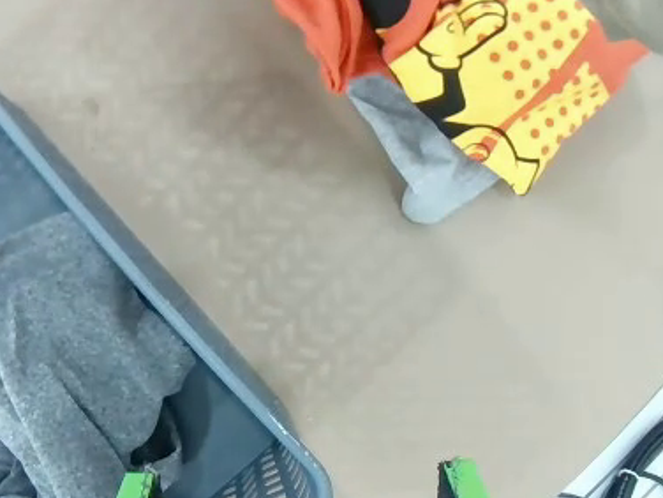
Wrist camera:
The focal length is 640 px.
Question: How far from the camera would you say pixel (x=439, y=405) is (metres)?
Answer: 0.403

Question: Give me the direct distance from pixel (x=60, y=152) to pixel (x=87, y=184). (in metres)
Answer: 0.033

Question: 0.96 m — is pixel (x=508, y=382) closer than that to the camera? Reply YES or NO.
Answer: YES

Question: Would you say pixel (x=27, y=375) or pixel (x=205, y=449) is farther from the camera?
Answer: pixel (x=205, y=449)

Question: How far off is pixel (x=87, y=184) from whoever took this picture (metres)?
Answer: 0.359

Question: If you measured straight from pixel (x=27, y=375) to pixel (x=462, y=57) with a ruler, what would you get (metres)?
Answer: 0.281

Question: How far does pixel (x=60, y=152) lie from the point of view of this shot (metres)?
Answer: 0.369

